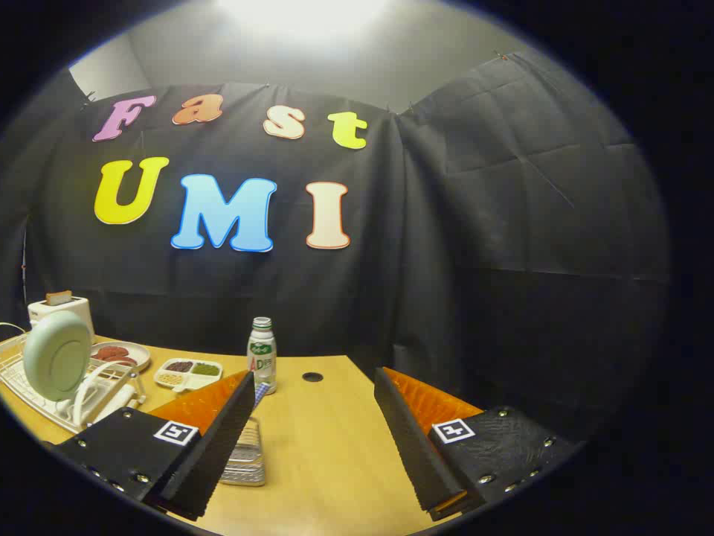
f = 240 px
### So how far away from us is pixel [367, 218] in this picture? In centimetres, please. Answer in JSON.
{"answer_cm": 96.7}

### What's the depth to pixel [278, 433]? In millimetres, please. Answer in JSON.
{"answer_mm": 287}

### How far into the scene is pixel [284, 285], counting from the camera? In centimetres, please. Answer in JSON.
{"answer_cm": 80.4}

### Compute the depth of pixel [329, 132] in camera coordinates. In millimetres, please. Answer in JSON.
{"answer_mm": 960}

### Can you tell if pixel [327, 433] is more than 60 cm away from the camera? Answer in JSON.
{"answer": false}

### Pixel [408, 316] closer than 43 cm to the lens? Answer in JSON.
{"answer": false}

